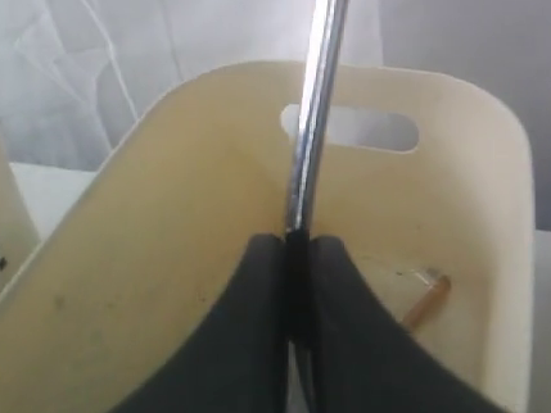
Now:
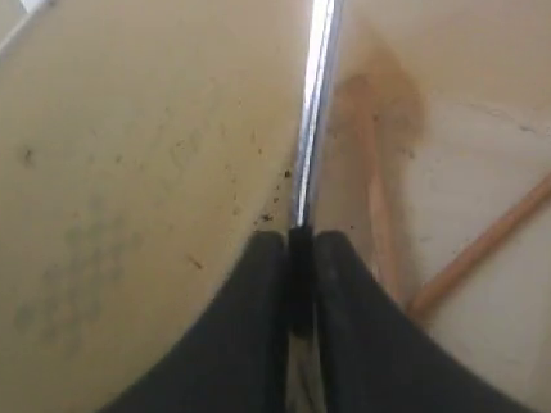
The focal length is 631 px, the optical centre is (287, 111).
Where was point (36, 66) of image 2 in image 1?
[69, 241]
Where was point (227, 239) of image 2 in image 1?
hidden
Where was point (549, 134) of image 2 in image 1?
[416, 276]
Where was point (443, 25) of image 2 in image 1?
[337, 198]
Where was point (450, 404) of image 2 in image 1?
on the gripper
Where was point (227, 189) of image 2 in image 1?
[180, 329]
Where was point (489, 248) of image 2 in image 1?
hidden
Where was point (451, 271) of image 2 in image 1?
hidden
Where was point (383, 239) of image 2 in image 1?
hidden
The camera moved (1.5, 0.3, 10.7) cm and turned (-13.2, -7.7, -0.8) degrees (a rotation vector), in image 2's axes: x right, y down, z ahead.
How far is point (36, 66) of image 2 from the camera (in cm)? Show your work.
In image 1: (69, 241)
Lens distortion: small
With the camera's turn undone = (69, 241) rotated by (13.2, 7.7, 0.8) degrees = (163, 89)
Parallax in x = 163 - 36 = 127 px
Pixels from centre = 163 - 287 = -124 px
Depth = (focal length * move right - pixels from centre * move ahead) / parallax = (631 * 1.5 - (-124) * 10.7) / 127 = (946.5 - (-1326.8)) / 127 = 2273.3 / 127 = 17.9 cm
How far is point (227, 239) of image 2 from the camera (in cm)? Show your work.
In image 1: hidden, so can't triangulate
Estimated depth: about 28.3 cm
